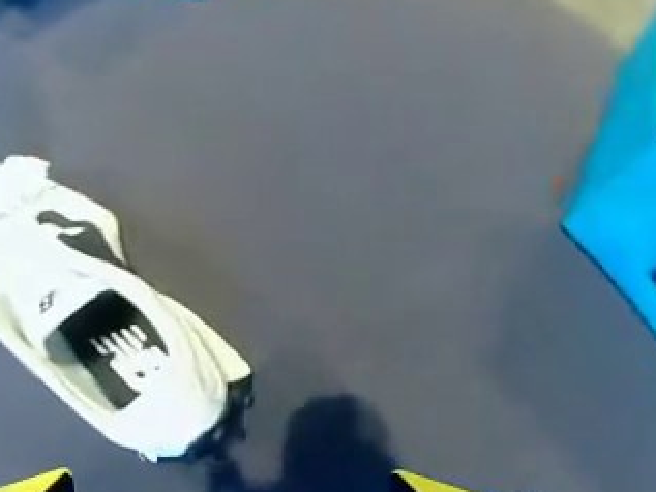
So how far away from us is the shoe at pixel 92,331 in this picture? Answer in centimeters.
23.9 cm
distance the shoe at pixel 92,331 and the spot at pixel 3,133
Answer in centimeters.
26.1 cm
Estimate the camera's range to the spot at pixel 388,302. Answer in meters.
0.301 m
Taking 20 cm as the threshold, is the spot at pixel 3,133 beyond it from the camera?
yes
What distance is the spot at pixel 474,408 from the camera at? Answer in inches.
11.0 in
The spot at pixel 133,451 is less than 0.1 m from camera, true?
no
